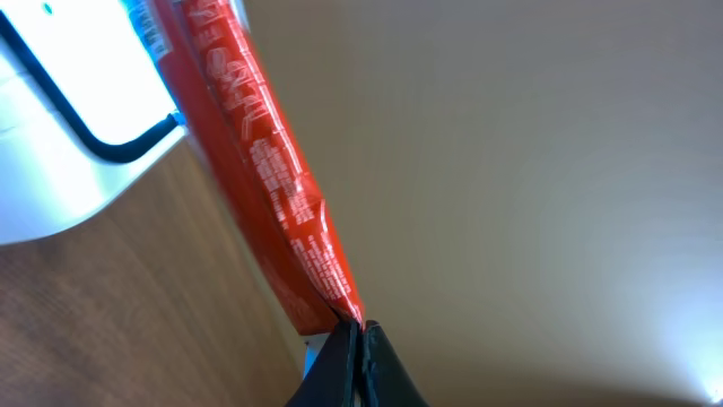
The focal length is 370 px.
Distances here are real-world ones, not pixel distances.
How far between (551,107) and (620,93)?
4.4cm

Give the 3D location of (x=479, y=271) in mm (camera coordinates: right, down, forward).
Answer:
(127, 73, 382)

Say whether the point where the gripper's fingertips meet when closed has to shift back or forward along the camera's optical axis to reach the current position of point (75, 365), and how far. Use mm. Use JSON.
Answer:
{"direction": "forward", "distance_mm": 82}

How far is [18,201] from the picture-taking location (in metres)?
0.100

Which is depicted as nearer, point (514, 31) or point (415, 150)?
point (514, 31)

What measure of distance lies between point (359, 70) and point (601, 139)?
7.34 inches

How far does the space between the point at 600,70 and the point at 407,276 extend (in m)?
0.249

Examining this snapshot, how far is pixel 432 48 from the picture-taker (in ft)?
0.760

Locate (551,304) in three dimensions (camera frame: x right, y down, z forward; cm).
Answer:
(22.0, 11.6, 41.4)

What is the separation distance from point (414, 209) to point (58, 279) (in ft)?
0.813

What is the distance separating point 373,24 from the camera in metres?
0.224

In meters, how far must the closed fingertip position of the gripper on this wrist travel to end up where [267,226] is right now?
0.038

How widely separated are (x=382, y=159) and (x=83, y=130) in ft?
0.688

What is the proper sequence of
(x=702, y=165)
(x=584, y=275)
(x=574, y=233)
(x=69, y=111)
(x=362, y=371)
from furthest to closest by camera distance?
(x=584, y=275) → (x=574, y=233) → (x=702, y=165) → (x=69, y=111) → (x=362, y=371)

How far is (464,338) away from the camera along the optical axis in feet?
1.546

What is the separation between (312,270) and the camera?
0.081 meters

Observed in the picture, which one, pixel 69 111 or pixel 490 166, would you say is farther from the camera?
pixel 490 166

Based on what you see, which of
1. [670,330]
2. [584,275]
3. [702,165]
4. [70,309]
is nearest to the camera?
[70,309]

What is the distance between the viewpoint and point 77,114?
10.6 centimetres

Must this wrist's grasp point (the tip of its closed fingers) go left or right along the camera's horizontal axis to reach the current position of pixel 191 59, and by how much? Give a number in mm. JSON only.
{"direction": "left", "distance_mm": 32}

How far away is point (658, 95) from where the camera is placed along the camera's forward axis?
0.809 ft

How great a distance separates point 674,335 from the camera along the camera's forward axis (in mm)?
437

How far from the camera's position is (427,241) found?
35.3 cm

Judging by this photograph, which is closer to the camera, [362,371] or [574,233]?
[362,371]

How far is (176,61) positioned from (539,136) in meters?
0.264

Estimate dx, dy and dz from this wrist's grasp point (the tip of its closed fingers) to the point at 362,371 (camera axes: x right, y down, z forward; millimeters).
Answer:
(1, -3, -26)

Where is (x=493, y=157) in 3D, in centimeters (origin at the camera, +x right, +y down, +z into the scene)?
(10.5, -3.5, 28.5)
